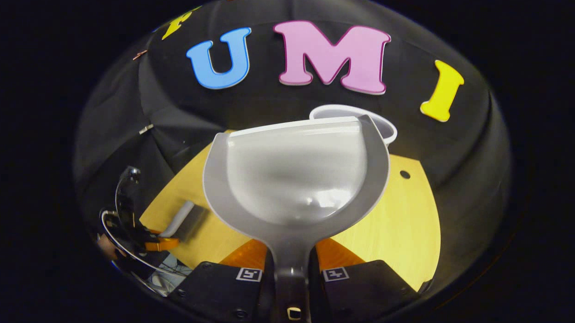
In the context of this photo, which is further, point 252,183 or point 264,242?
point 252,183

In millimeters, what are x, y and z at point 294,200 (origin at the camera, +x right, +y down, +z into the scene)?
(7, 47, 152)

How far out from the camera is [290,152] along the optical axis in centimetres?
16.8

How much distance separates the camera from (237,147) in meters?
0.183

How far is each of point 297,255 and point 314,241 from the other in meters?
0.021

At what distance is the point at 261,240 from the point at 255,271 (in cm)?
4.6

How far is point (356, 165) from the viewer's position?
15.0cm

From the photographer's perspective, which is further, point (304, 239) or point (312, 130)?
point (312, 130)

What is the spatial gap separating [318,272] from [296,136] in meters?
0.153

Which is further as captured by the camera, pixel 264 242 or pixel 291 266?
pixel 264 242

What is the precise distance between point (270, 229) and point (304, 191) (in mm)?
58

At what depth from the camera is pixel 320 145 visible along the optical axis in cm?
16.3

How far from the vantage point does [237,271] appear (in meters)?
0.058

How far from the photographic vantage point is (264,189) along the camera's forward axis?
16.1 cm

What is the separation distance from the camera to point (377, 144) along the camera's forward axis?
0.139m

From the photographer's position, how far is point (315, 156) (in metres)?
0.162

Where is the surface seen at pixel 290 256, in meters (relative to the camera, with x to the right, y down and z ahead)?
(0.002, 0.082, 0.090)

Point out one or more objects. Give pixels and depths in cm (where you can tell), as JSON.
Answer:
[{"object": "cable", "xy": [120, 245]}, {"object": "broom", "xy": [179, 220]}, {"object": "bin", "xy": [404, 174]}, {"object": "grey dustpan", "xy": [296, 176], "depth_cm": 16.0}]
